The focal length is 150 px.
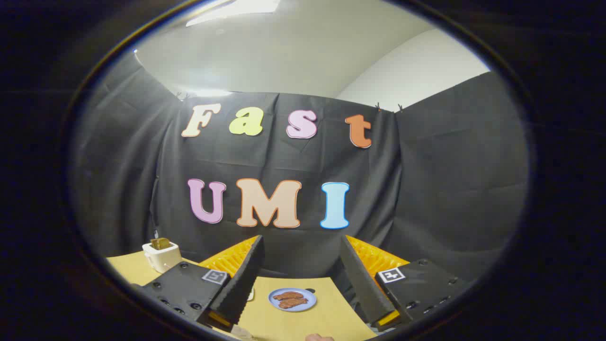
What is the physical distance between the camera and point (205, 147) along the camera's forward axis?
85.3 centimetres

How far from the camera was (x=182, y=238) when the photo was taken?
2.438 feet

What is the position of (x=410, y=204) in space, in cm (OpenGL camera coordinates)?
(62.9, -19.7, -77.3)

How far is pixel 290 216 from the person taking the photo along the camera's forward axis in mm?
811

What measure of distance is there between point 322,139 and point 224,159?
619mm

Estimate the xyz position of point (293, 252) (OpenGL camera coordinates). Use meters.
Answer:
(-0.074, -0.486, -0.773)

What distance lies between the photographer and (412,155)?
83.3 centimetres

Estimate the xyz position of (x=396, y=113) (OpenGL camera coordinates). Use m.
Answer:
(0.737, 0.595, -1.027)

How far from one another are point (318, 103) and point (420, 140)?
744 millimetres

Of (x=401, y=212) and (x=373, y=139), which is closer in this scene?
(x=401, y=212)

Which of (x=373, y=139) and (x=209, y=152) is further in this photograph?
(x=373, y=139)

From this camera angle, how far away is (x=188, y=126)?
2.829 ft

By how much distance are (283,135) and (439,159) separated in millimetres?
926

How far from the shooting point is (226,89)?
3.362 ft

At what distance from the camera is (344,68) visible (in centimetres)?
147.6

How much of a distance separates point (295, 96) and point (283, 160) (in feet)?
1.852

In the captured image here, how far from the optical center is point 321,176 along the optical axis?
34.47 inches

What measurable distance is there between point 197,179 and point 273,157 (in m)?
0.531

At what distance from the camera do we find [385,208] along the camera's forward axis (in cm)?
88.3

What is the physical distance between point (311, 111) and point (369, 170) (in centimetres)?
57.9
